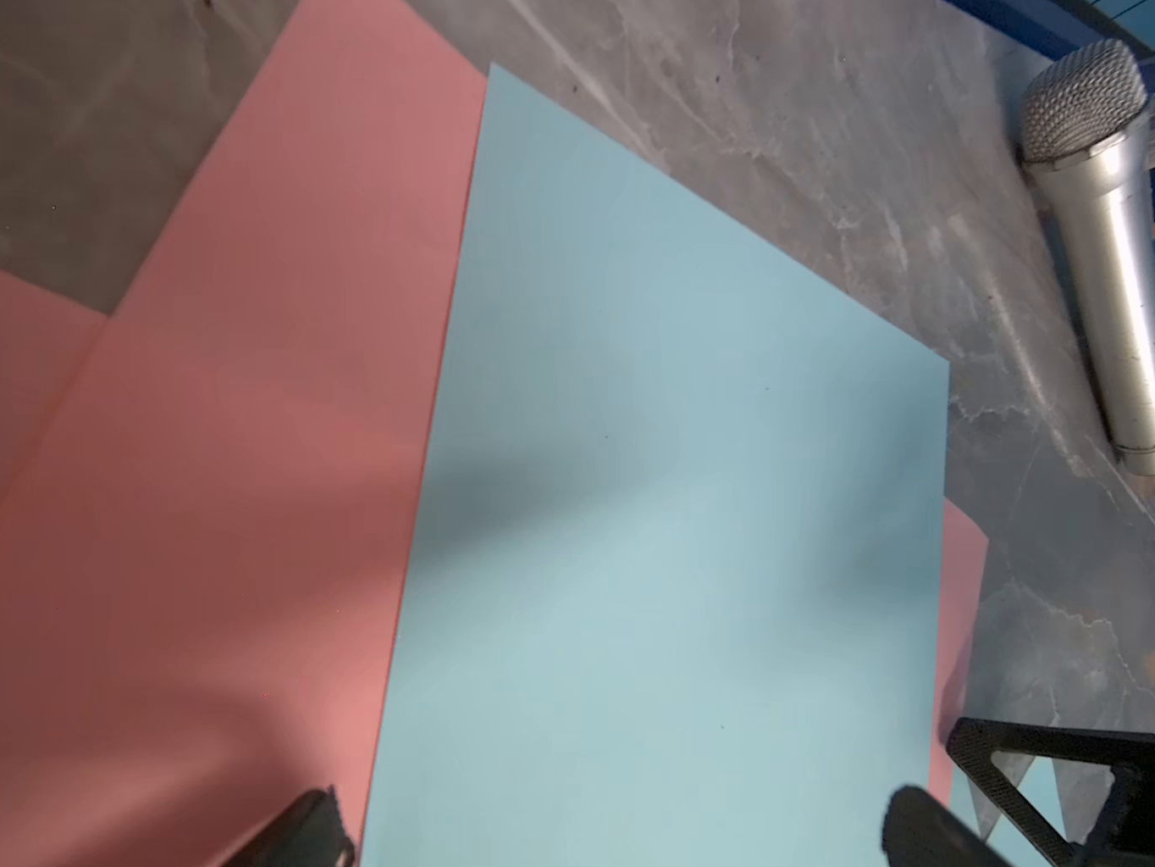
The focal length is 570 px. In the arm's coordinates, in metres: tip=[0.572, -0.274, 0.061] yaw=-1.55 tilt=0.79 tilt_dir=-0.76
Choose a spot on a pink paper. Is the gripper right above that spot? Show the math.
Pink paper: at (146, 680)
Going straight down, the gripper lands at: (516, 748)
Error right in the image ≈ -0.065 m
Error up in the image ≈ 0.023 m
Image right, in the arm's axes = (cos(yaw), sin(yaw)) = (cos(-1.55), sin(-1.55)) = (0.021, -1.000)
Image up, in the arm's axes = (-sin(yaw), cos(yaw)) = (1.000, 0.021)
Move = error right * image right + error up * image up = -0.065 * (0.021, -1.000) + 0.023 * (1.000, 0.021) = (0.022, 0.065) m
Target = tip + move = (0.572, -0.274) + (0.022, 0.065) = (0.594, -0.209) m
Length of the move = sqrt(0.022^2 + 0.065^2) = 0.069 m
Lined up (within 0.02 m)? 0.069 >= 0.02, so no
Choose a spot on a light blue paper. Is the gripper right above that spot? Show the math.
Light blue paper: at (654, 730)
Going straight down, the gripper lands at: (516, 748)
Error right in the image ≈ 0.039 m
Error up in the image ≈ -0.003 m
Image right, in the arm's axes = (cos(yaw), sin(yaw)) = (cos(-1.55), sin(-1.55)) = (0.021, -1.000)
Image up, in the arm's axes = (-sin(yaw), cos(yaw)) = (1.000, 0.021)
Move = error right * image right + error up * image up = 0.039 * (0.021, -1.000) + (-0.003) * (1.000, 0.021) = (-0.002, -0.039) m
Target = tip + move = (0.572, -0.274) + (-0.002, -0.039) = (0.570, -0.313) m
Length of the move = sqrt((-0.002)^2 + (-0.039)^2) = 0.039 m
Lined up (within 0.02 m)? 0.039 >= 0.02, so no
